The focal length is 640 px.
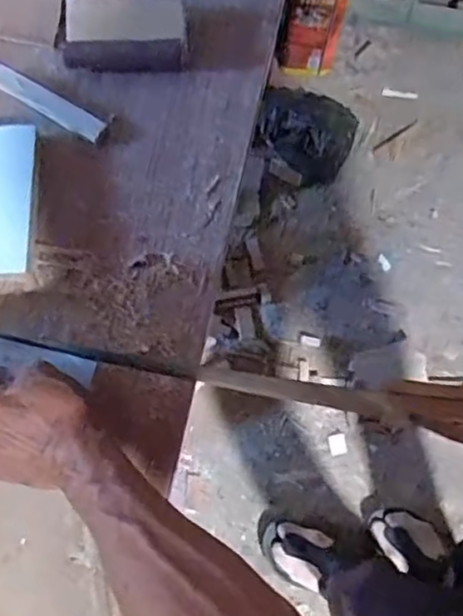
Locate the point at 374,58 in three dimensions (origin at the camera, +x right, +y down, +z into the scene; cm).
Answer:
(30.6, -53.2, 144.3)

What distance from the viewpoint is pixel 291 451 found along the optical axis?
122.2 cm

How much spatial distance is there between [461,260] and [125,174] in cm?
96.2

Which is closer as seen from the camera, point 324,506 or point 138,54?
point 138,54

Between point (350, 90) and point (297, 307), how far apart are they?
0.503 m

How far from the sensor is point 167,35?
0.557 meters

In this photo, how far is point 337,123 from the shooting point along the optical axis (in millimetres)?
1398

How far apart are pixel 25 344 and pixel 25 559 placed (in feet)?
0.497

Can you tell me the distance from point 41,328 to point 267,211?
0.883 metres

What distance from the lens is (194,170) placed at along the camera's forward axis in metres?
0.538

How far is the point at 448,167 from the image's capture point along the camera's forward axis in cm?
138.7

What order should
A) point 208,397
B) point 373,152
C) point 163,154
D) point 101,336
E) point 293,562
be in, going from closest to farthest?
point 101,336 < point 163,154 < point 293,562 < point 208,397 < point 373,152

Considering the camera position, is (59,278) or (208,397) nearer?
(59,278)

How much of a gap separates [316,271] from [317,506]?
45.8 centimetres

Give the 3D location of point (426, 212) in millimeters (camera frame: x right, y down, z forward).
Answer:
(399, -194, 1356)

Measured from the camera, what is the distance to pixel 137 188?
0.532 meters

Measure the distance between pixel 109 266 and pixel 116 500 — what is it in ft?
0.709

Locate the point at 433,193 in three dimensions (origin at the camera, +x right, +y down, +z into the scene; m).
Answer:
(0.418, -0.235, 1.371)

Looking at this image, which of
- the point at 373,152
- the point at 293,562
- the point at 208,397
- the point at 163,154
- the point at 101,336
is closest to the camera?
the point at 101,336

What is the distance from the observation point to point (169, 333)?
494mm

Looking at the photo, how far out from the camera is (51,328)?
493mm

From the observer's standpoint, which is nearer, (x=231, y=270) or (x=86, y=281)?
(x=86, y=281)

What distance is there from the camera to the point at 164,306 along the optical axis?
50.0cm
